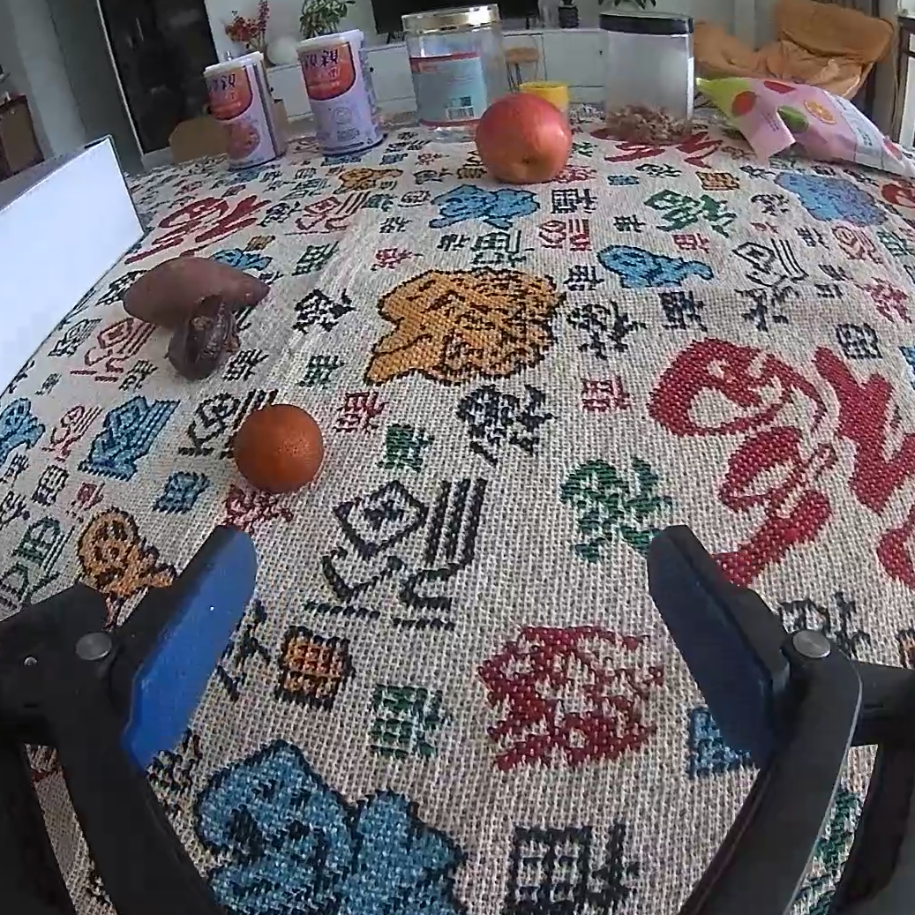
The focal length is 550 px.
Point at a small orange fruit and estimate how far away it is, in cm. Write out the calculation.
Location: (281, 438)
Edge pixels: (278, 405), (278, 492)
Span in pixels = 492 - 405 = 87 px
Physical span: about 3.0 cm
Distance from the camera = focal length * physical span / span in pixels = 550 * 3.0 / 87 = 19.0 cm
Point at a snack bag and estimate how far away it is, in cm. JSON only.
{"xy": [776, 116], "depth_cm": 35.0}
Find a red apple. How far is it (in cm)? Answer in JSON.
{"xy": [521, 136], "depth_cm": 33.4}
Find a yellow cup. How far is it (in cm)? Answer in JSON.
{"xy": [560, 92], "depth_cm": 43.3}
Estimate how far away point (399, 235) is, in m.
0.329
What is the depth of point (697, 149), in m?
0.402
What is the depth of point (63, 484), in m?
0.202
